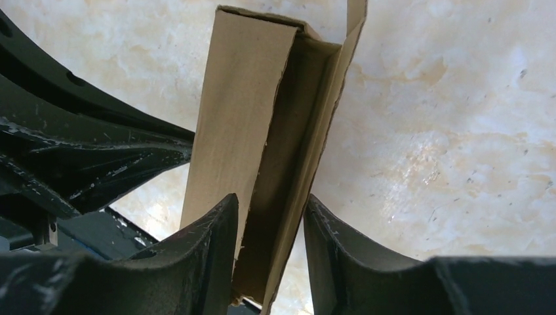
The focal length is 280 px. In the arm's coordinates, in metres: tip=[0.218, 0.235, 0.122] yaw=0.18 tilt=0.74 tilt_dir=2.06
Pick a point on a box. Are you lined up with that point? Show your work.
Box: pixel (275, 75)
Going straight down, the gripper lands at: (305, 162)
Error right in the image: about 0.002 m
Error up in the image: about 0.063 m
Image right, in the arm's axes = (cos(yaw), sin(yaw)) = (cos(0.18), sin(0.18)) = (0.984, 0.179)
Image up, in the arm's axes = (-sin(yaw), cos(yaw)) = (-0.179, 0.984)
Move = error right * image right + error up * image up = 0.002 * (0.984, 0.179) + 0.063 * (-0.179, 0.984) = (-0.009, 0.062) m
New position = tip + move = (0.218, 0.235) + (-0.009, 0.062) = (0.209, 0.297) m
Distance to move = sqrt((-0.009)^2 + 0.062^2) = 0.063 m
Lined up (within 0.02 m)? 0.063 >= 0.02, so no
